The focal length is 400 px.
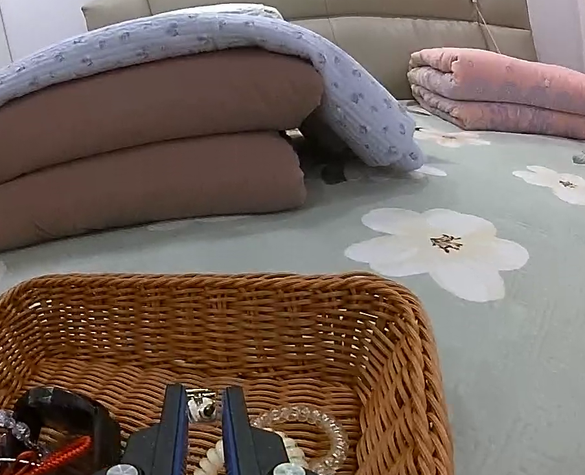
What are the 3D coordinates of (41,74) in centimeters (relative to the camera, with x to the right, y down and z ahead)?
(-31.4, -23.4, 42.2)

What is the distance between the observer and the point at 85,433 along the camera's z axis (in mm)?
149

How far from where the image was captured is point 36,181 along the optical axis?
1.528ft

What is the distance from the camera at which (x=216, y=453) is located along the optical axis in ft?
0.508

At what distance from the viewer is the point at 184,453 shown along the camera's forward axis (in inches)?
3.19

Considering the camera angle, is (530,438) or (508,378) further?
(508,378)

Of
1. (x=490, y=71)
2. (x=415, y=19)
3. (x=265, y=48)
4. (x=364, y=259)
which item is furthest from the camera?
(x=415, y=19)

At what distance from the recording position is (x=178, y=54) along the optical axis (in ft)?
1.502

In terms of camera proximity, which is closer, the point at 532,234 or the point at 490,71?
the point at 532,234

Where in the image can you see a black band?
[70,415]

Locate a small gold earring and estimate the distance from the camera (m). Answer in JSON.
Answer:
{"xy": [204, 408], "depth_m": 0.117}

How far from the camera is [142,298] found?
0.241 m

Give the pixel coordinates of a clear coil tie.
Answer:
(303,414)

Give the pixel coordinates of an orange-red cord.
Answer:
(37,470)

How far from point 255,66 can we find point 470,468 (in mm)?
463

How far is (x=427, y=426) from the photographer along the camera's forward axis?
0.421 ft

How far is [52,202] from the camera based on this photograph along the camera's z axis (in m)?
0.468

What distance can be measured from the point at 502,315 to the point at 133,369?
278 mm

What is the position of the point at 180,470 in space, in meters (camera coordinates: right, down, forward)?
(-0.023, 0.051, 0.073)

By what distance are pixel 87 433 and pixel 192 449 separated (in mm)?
53

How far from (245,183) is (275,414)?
342 millimetres

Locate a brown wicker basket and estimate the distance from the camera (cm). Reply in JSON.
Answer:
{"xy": [413, 357], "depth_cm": 16.3}
